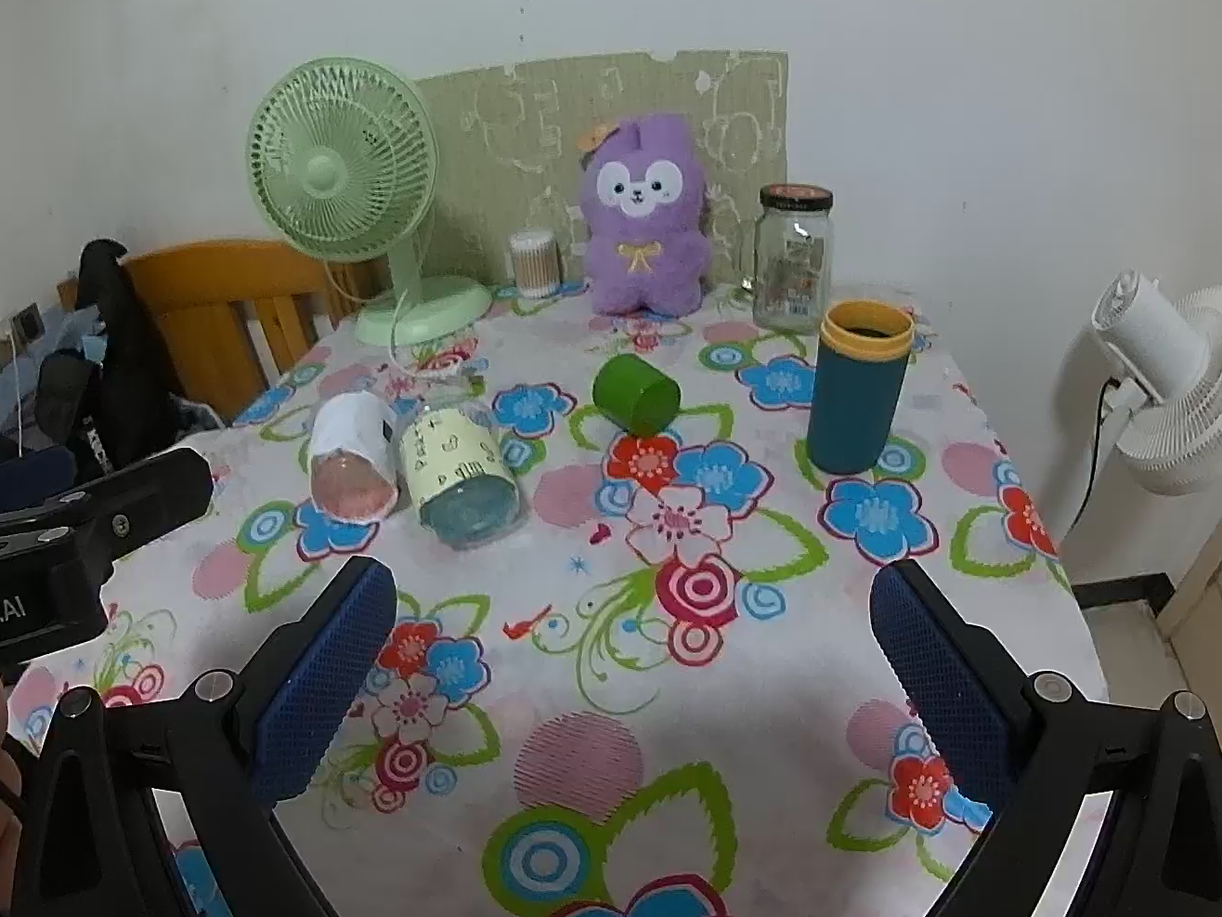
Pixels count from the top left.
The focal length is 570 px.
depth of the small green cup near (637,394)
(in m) 0.408 m
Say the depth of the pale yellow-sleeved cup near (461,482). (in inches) 12.2 in
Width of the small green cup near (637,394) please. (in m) 0.066 m
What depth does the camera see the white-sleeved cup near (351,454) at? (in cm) 33.6 cm
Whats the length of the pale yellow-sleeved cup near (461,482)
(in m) 0.090 m
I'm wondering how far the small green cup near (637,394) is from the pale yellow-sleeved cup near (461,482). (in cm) 14.9 cm
